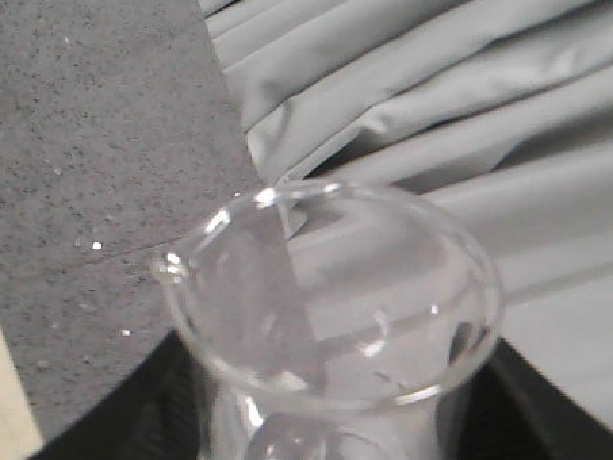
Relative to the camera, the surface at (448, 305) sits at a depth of 117 mm.
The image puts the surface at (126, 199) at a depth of 467 mm.
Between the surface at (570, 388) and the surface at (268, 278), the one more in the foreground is the surface at (268, 278).
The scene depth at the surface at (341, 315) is 123 mm.
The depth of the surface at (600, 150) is 500 mm.
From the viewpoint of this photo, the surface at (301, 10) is 589 mm away.
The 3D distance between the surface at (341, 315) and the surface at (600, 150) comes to 443 mm.
